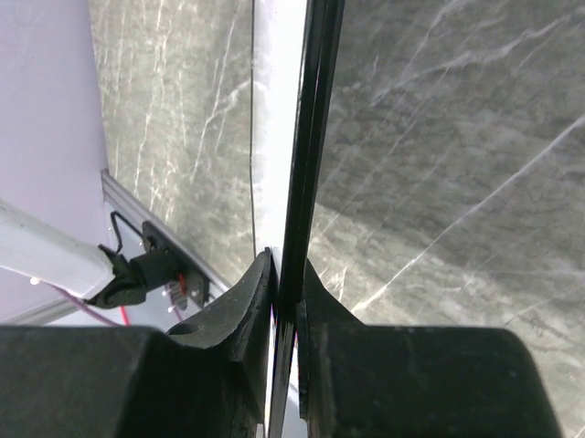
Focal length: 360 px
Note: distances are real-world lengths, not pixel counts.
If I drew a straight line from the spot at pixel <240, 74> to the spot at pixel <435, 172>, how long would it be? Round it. About 23cm
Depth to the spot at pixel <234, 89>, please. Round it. About 39cm
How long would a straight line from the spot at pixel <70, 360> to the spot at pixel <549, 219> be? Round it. About 26cm
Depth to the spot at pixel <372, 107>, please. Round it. About 28cm
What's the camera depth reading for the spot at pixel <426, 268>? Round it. About 29cm
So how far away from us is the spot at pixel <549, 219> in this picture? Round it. About 22cm
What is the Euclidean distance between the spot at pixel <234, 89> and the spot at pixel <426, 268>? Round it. About 27cm
